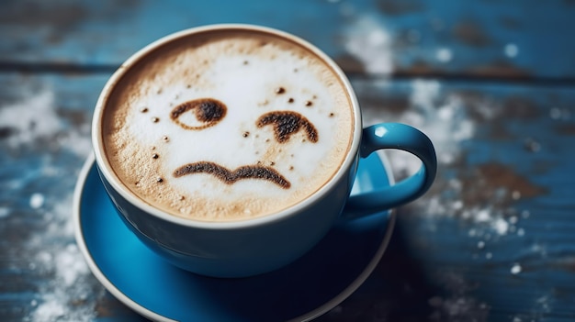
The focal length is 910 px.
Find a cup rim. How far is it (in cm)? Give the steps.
Pixel: (223, 224)
Opposite edges: (93, 136), (361, 125)
Size in the image = sqrt((361 - 93)^2 + (136 - 125)^2) = 268 px
True size ≈ 9.6 cm
Distance = focal length * true size / size in the image = 910 * 9.6 / 268 = 32.6 cm
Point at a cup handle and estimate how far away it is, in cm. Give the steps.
Pixel: (407, 184)
Opposite edges: (369, 214), (415, 128)
Size in the image = sqrt((415 - 369)^2 + (214 - 128)^2) = 98 px
True size ≈ 3.6 cm
Distance = focal length * true size / size in the image = 910 * 3.6 / 98 = 33.4 cm
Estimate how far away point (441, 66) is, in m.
0.455
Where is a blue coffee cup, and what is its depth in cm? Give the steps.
Pixel: (276, 226)
Opposite edges: (117, 209), (436, 165)
Size in the image = sqrt((436 - 117)^2 + (209 - 165)^2) = 322 px
True size ≈ 11.5 cm
Distance = focal length * true size / size in the image = 910 * 11.5 / 322 = 32.5 cm
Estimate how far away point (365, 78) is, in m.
0.449
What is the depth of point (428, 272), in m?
0.377
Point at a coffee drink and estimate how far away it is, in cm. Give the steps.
Pixel: (227, 124)
Opposite edges: (102, 133), (354, 116)
Size in the image = sqrt((354 - 102)^2 + (133 - 116)^2) = 253 px
True size ≈ 9.4 cm
Distance = focal length * true size / size in the image = 910 * 9.4 / 253 = 33.8 cm
